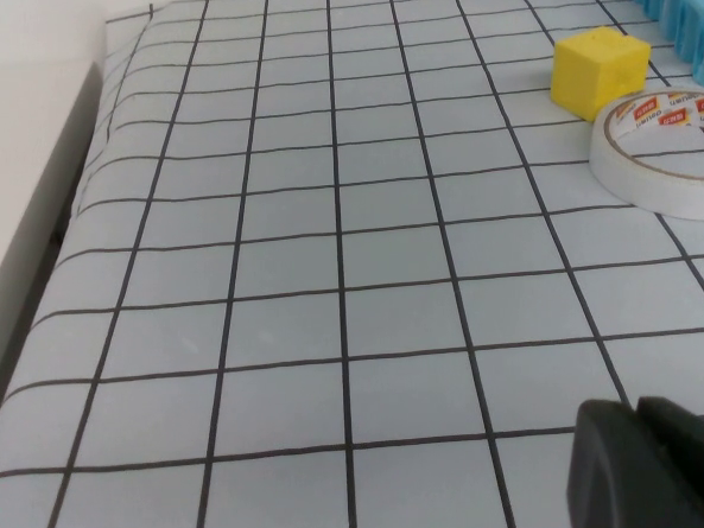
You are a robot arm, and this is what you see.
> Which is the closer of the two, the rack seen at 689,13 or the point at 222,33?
the rack seen at 689,13
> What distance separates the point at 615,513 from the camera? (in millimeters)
approx. 81 millimeters
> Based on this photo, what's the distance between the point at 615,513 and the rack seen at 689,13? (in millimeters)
approx. 425 millimeters
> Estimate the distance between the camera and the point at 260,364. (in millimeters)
approx. 285 millimeters
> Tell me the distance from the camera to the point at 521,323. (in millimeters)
approx. 293 millimeters
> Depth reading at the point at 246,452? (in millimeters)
approx. 254 millimeters
